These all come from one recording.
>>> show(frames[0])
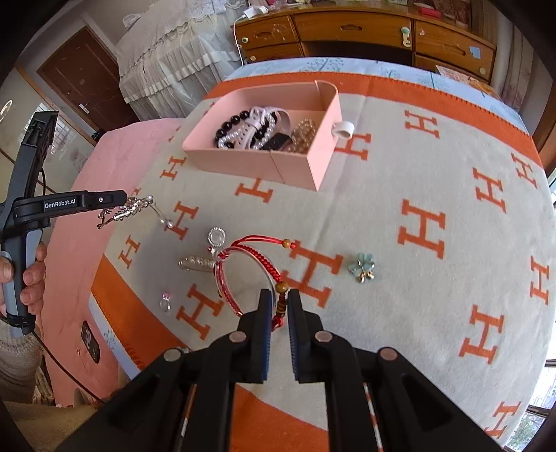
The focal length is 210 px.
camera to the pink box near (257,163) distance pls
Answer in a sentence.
Its depth is about 199 mm.
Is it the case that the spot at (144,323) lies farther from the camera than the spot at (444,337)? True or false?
True.
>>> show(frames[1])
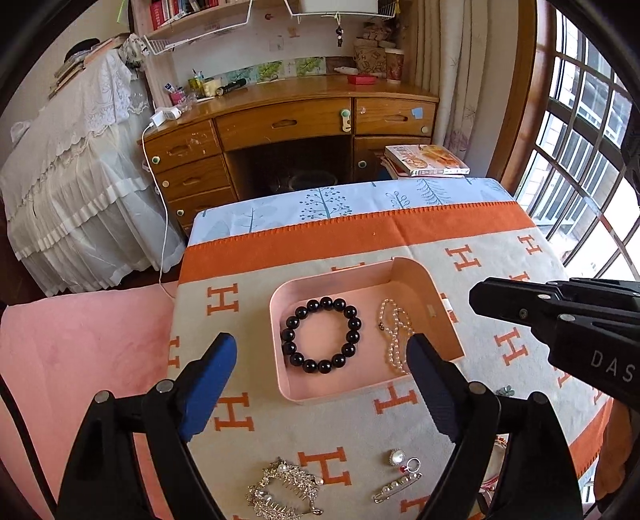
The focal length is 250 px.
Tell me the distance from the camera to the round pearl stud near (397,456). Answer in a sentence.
The depth is 183 mm.
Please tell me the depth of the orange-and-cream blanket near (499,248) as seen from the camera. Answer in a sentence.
The orange-and-cream blanket near (499,248) sits about 326 mm away.
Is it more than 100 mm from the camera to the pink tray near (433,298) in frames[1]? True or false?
True.
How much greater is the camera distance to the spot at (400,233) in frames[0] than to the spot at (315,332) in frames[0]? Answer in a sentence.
Depth difference is 79 mm.
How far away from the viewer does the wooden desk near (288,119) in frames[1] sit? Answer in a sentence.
Its depth is about 749 mm.
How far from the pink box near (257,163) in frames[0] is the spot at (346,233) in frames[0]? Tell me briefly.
Straight line: 107 mm.
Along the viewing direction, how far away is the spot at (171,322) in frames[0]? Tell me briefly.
Close to 198 mm.
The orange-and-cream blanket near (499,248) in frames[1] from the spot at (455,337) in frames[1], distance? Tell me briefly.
approx 227 mm
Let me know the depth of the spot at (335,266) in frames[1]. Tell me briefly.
329 mm or so.
